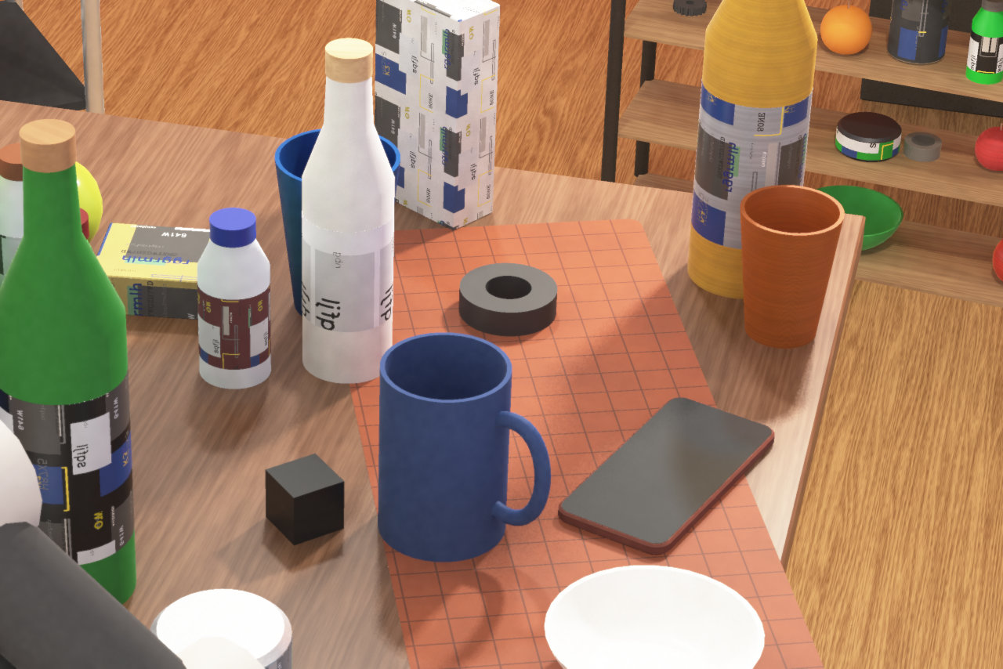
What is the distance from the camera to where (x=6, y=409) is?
161.0 centimetres

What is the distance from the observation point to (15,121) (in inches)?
87.00

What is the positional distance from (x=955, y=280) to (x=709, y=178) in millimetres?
1882

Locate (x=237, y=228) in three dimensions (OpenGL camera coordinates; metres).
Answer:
(-0.170, 0.068, -1.844)

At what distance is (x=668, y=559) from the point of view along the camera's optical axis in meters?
1.746

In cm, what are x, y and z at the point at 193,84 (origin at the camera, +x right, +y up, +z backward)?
(-45.5, 36.9, -423.8)

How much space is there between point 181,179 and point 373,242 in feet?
1.081

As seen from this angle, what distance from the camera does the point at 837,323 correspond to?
6.533 feet

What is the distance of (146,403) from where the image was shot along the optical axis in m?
1.876

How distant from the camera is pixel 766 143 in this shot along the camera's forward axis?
1.952 m

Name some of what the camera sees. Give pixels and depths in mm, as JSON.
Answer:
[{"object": "cube", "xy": [304, 499], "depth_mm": 1733}, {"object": "phone", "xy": [666, 475], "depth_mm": 1808}]

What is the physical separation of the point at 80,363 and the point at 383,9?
0.546 m

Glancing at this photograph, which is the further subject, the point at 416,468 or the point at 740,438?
the point at 740,438

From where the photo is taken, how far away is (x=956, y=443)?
3.478 m

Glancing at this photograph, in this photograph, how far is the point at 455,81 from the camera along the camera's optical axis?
202.2 centimetres

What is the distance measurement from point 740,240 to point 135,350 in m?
0.423

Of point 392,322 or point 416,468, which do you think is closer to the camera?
point 416,468
